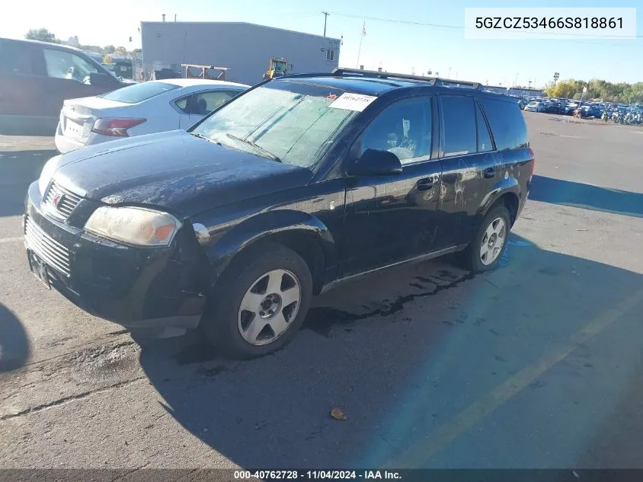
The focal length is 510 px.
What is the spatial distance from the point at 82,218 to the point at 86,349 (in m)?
0.93

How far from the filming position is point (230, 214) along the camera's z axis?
3070 millimetres

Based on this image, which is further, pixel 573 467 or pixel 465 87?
pixel 465 87

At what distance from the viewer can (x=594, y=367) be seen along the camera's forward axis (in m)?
3.82

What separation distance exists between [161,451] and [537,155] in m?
16.4

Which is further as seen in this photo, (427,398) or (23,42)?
(23,42)

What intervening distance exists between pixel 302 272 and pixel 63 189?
64.4 inches

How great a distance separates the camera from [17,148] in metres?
10.0

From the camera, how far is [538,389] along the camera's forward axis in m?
3.45

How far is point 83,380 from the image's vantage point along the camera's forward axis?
3.07 m

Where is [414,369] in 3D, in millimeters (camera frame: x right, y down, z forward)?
(648, 900, 3559)

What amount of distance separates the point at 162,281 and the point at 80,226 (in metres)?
0.62

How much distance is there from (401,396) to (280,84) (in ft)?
9.75

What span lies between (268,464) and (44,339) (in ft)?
6.16

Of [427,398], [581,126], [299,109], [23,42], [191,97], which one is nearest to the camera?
[427,398]

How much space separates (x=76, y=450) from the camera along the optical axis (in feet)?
8.33

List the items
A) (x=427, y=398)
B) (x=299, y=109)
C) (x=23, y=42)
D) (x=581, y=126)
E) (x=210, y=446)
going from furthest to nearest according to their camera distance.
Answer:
(x=581, y=126) > (x=23, y=42) > (x=299, y=109) > (x=427, y=398) > (x=210, y=446)

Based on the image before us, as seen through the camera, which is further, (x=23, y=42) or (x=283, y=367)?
(x=23, y=42)

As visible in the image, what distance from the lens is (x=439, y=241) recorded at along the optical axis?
4763 millimetres

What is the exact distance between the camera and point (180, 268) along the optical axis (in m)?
2.92

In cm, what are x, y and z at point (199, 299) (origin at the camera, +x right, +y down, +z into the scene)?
(-73, 35, 303)

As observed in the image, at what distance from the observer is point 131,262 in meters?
2.84

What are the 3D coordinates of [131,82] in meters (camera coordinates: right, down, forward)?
(-4.68, -3.91, 12.54)
